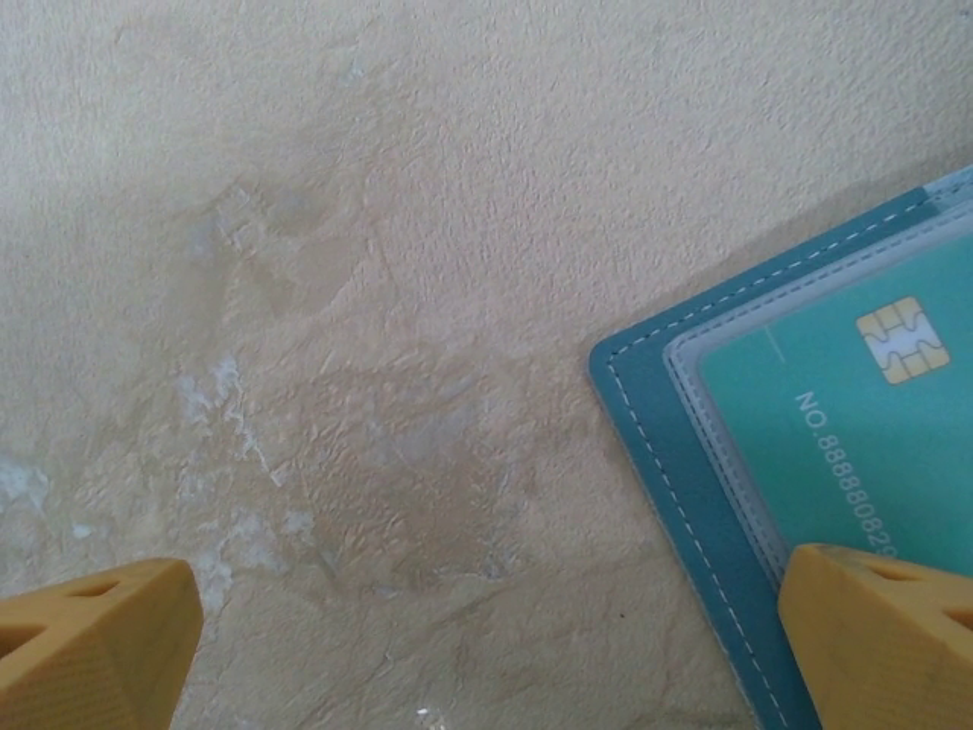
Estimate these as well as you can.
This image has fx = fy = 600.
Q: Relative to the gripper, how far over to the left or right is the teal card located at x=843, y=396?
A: 5.5 centimetres to the right, approximately.
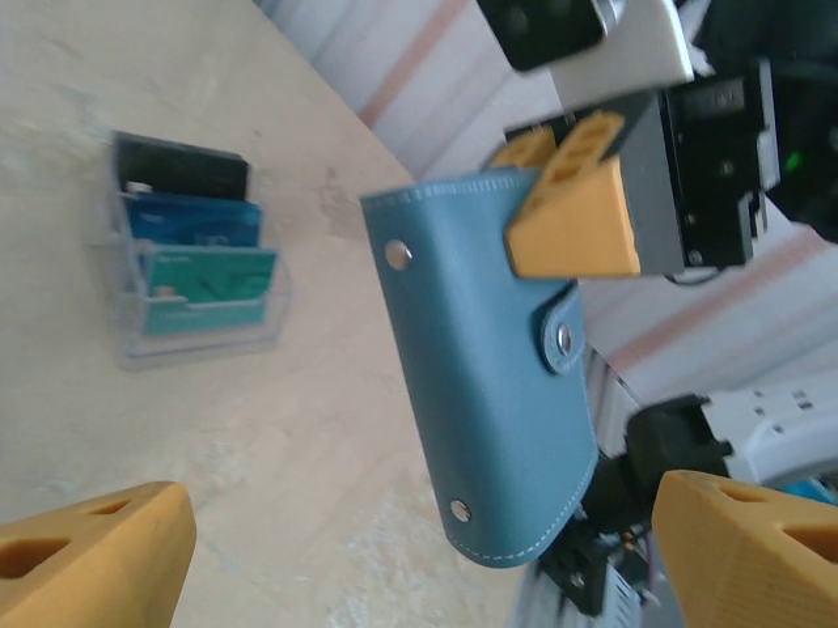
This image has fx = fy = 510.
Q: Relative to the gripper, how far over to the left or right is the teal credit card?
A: 13.4 centimetres to the left, approximately.
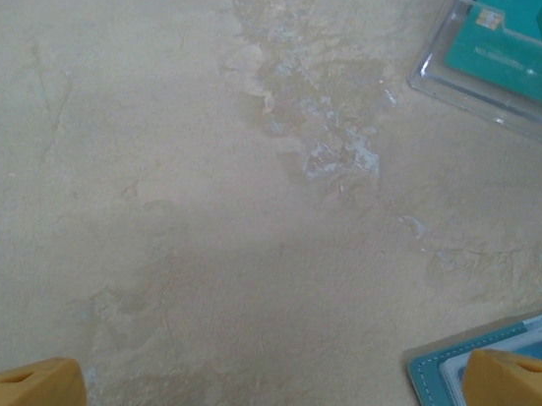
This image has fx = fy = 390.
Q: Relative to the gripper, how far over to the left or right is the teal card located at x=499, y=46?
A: 12.3 centimetres to the right, approximately.
